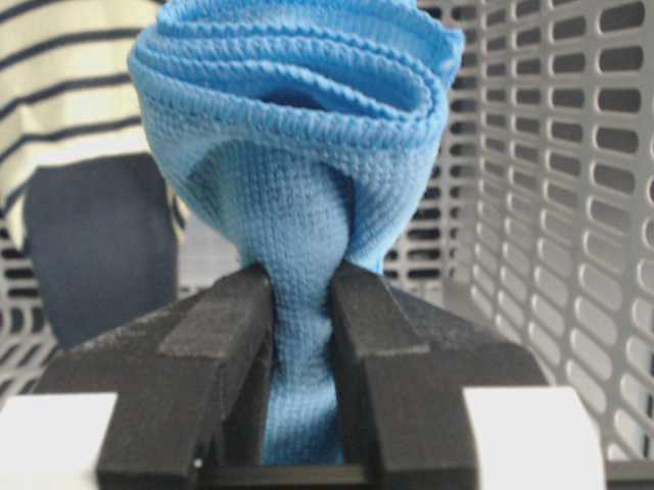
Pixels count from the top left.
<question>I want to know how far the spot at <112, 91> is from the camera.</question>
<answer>0.304 m</answer>
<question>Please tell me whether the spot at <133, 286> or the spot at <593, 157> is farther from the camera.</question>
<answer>the spot at <133, 286></answer>
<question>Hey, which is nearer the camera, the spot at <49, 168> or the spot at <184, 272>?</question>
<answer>the spot at <49, 168></answer>
